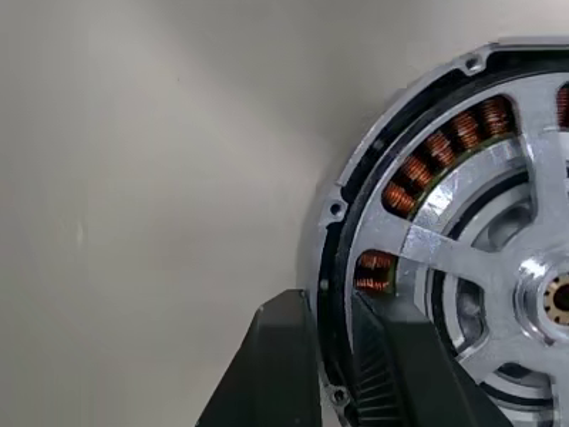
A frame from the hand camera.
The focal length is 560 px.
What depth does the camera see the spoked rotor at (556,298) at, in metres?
I'd estimate 0.09 m.
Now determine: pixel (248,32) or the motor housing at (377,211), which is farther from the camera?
Pixel (248,32) lies farther out.
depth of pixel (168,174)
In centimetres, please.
13 cm.
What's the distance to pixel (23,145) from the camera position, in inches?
Approximately 5 in.
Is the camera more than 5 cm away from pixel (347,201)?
yes
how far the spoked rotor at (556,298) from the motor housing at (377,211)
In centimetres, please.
They're about 3 cm apart.
